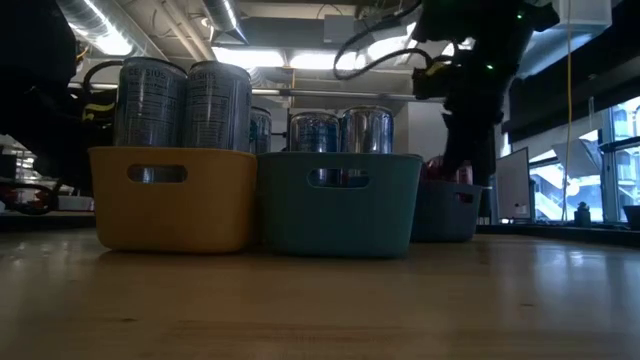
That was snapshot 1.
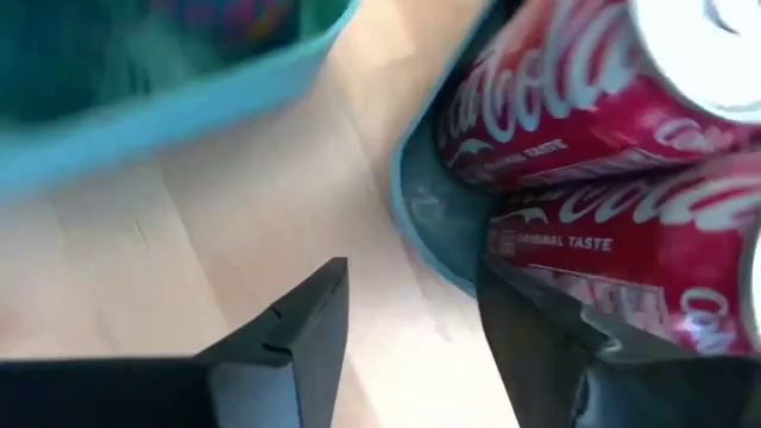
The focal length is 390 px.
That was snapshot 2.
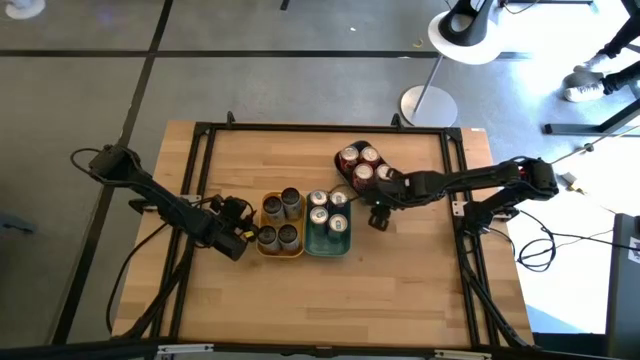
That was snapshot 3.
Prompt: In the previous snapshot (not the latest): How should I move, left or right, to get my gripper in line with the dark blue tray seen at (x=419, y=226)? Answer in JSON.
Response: {"answer": "right"}

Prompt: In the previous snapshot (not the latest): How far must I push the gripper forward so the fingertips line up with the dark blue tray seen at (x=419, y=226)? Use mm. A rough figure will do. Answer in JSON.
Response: {"answer_mm": 90}

